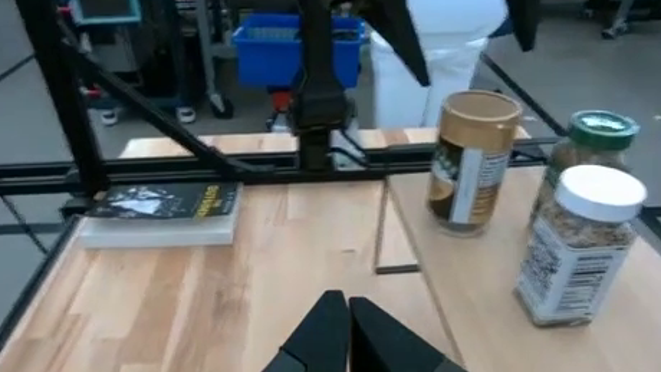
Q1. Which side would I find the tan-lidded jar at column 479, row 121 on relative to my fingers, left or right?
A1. right

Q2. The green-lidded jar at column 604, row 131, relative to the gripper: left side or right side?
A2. right

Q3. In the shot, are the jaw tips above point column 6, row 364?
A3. yes

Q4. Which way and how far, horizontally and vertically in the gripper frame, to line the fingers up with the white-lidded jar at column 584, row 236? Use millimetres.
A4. right 156 millimetres / down 41 millimetres

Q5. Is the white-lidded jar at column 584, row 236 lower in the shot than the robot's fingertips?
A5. no

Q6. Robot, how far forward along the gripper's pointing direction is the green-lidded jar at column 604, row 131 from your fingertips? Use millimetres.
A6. 239 millimetres

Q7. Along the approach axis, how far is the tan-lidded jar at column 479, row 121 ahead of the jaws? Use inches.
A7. 10 inches

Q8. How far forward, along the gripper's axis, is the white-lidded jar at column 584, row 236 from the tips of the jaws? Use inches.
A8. 6 inches

